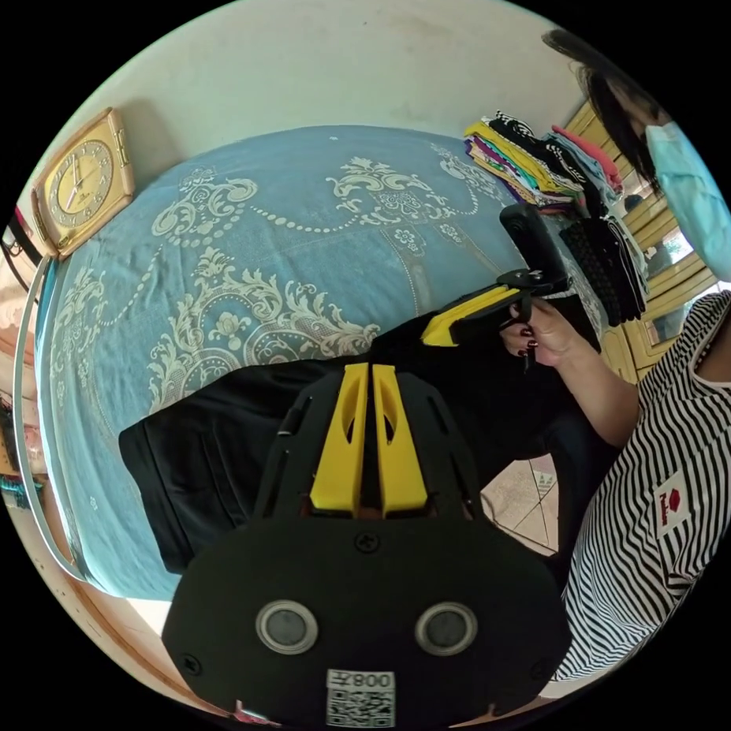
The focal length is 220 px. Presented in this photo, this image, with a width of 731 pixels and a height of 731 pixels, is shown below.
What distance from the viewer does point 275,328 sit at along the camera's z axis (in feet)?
1.201

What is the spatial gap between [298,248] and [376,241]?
172mm

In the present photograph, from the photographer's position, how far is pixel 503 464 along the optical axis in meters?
0.356

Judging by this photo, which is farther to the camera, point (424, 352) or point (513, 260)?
point (513, 260)

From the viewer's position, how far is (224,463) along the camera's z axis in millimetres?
257

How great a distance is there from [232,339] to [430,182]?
0.758 metres

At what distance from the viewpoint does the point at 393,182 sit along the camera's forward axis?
53.9 centimetres

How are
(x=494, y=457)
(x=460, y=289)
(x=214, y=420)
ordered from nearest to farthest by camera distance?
(x=214, y=420), (x=494, y=457), (x=460, y=289)

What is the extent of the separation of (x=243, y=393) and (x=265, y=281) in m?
0.220

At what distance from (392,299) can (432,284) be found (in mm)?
106

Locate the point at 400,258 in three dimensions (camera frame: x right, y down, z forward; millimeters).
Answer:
(78, -236, 455)

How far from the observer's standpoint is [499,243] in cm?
55.0

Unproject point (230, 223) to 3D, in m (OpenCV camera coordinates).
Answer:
(-0.318, -0.339, 0.408)

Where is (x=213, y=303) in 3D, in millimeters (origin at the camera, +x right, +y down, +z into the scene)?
(-289, -121, 357)

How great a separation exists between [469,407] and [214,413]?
0.420 m

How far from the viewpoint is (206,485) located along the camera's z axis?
0.240 metres

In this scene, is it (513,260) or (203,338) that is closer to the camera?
(203,338)

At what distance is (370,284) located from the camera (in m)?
0.422

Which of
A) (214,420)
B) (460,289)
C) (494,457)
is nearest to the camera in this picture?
(214,420)

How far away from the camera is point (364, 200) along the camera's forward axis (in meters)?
0.492

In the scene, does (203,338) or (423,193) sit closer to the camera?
(203,338)

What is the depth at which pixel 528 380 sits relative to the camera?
1.337 ft

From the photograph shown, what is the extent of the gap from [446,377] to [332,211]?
0.458 m
